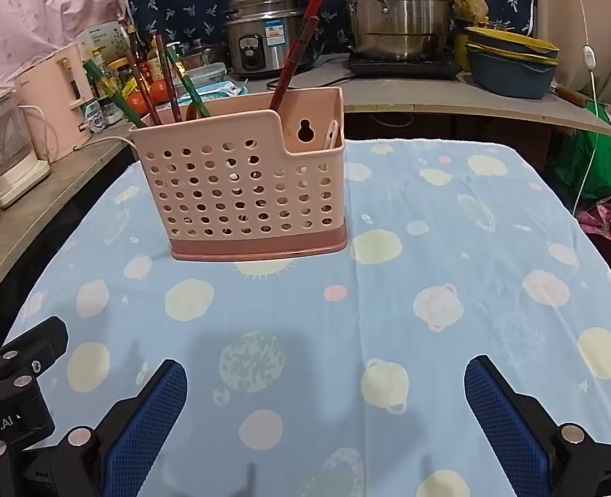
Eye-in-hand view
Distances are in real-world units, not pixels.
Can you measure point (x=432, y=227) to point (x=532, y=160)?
approx. 24.2 in

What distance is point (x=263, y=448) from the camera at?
approx. 7.7 in

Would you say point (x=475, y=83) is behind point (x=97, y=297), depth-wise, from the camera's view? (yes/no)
yes

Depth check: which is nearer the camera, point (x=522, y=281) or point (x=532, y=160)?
point (x=522, y=281)

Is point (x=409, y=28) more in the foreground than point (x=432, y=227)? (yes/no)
no

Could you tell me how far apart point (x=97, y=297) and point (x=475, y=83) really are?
approx. 35.3 in

